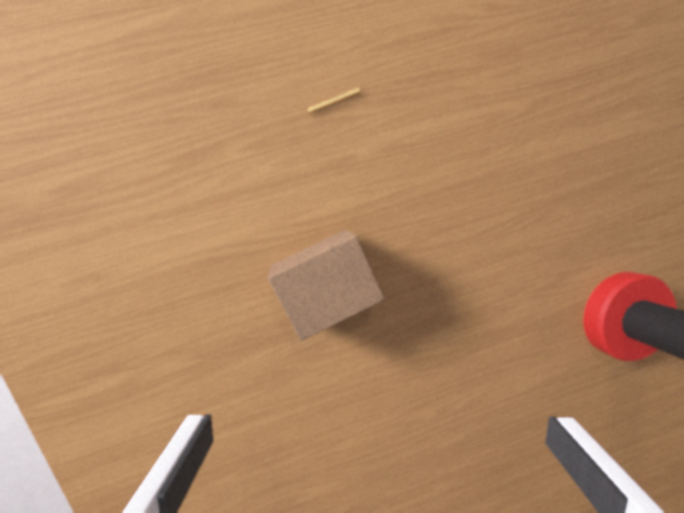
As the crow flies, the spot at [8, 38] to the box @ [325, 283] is 28.6 cm.
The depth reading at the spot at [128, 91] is 26.1 cm.
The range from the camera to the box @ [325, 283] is 25.1 cm.
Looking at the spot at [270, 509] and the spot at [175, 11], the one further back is the spot at [270, 509].
